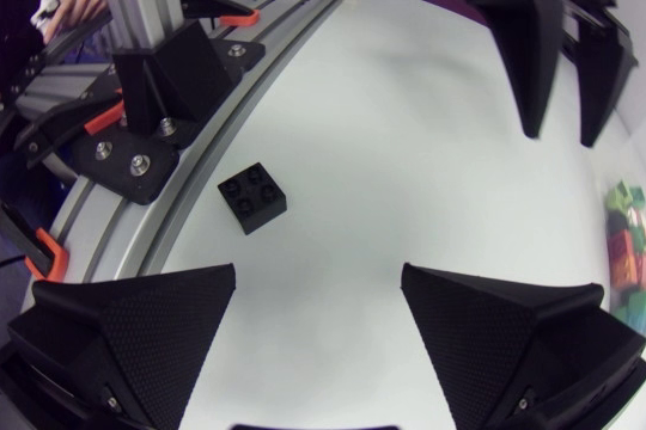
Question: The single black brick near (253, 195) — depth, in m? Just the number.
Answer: 0.161

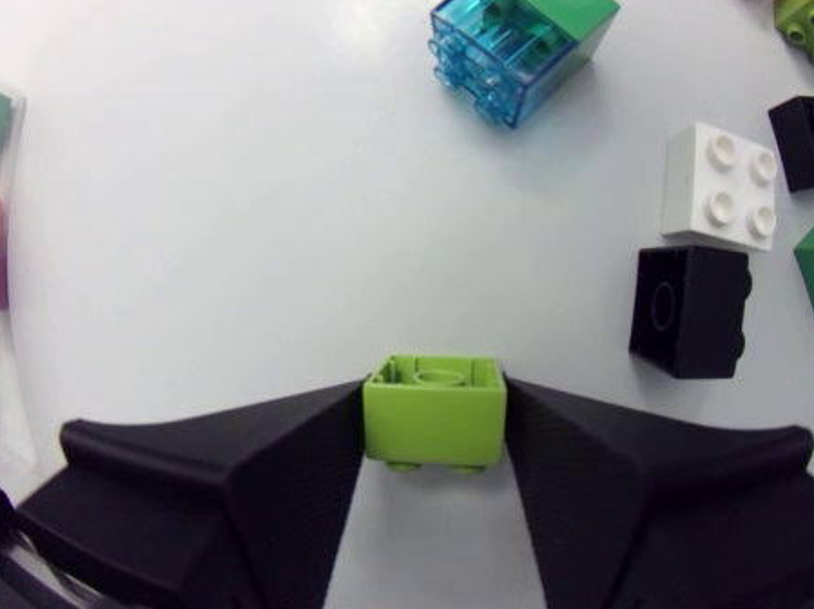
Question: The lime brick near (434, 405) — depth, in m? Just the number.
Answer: 0.086

